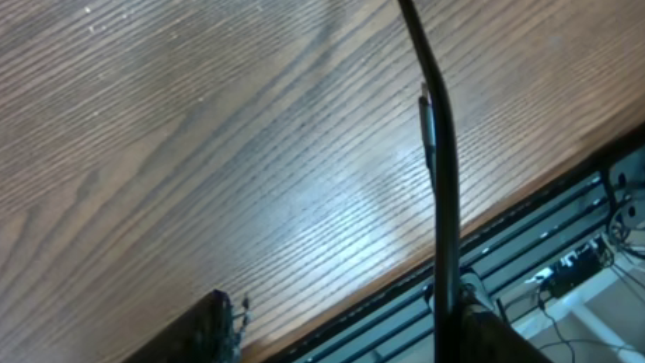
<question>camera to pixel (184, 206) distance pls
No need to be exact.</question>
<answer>It's roughly 32 centimeters from the lens.</answer>
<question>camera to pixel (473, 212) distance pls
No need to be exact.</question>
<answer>It's roughly 37 centimeters from the lens.</answer>
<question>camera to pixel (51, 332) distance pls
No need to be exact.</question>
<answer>It's roughly 34 centimeters from the lens.</answer>
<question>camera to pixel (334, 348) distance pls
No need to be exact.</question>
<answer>It's roughly 38 centimeters from the lens.</answer>
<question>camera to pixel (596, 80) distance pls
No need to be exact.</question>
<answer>It's roughly 34 centimeters from the lens.</answer>
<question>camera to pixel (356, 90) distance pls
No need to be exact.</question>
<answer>It's roughly 31 centimeters from the lens.</answer>
